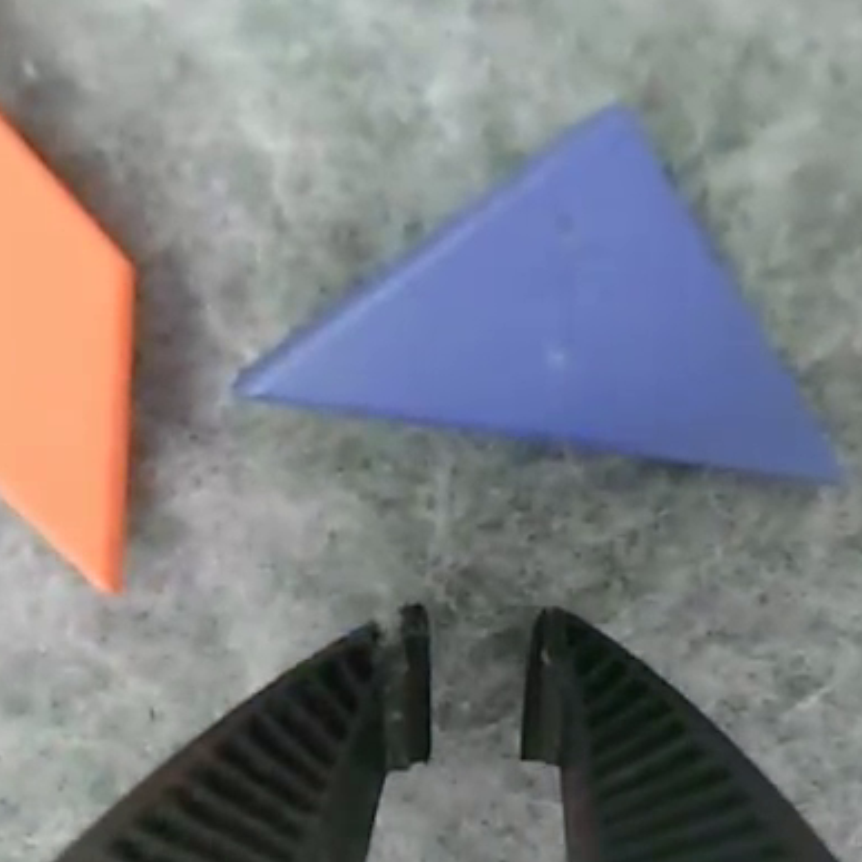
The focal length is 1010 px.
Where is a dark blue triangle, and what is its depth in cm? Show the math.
Position in the image: (571, 312)
Endpoints: (537, 440), (584, 122)
Size in the image = sqrt((584 - 537)^2 + (440 - 122)^2) = 321 px
Physical size: about 3.1 cm
Depth = focal length * physical size / size in the image = 1010 * 3.1 / 321 = 9.8 cm
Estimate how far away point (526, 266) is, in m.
0.099
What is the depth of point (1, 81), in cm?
10.3
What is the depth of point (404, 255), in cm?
11.0
